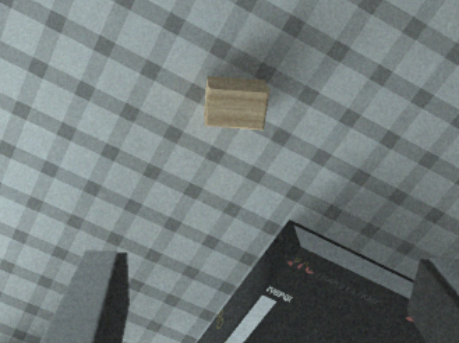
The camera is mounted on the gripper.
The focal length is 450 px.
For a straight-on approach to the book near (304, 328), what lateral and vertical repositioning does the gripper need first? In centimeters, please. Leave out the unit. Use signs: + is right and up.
[+5.8, -15.3]
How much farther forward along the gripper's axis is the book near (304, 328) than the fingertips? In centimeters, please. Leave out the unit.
14.5
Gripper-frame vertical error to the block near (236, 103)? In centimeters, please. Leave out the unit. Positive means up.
+0.3
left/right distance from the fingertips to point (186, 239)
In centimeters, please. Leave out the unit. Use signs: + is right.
-2.2
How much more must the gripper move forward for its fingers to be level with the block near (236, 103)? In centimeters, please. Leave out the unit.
14.8
